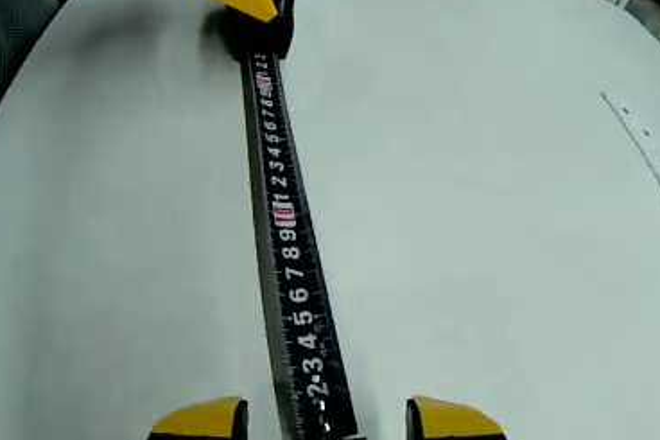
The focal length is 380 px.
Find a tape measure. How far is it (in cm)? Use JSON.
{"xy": [311, 379], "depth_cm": 13.3}
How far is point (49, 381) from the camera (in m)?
0.123
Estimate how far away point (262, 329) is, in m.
0.155
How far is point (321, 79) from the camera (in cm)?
24.4
